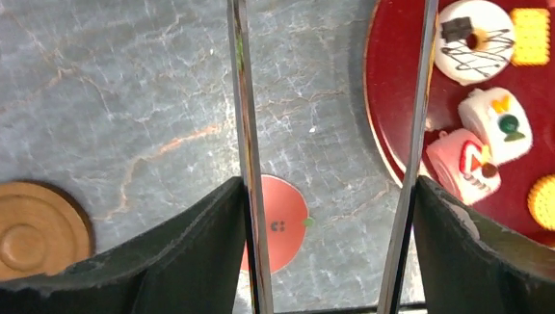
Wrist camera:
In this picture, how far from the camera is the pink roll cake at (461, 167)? 295 mm
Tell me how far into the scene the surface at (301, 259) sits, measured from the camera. 371 mm
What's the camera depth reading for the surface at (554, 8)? 324 mm
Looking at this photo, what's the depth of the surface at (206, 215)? 108 mm
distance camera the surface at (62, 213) 367 mm
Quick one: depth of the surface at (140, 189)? 372 mm
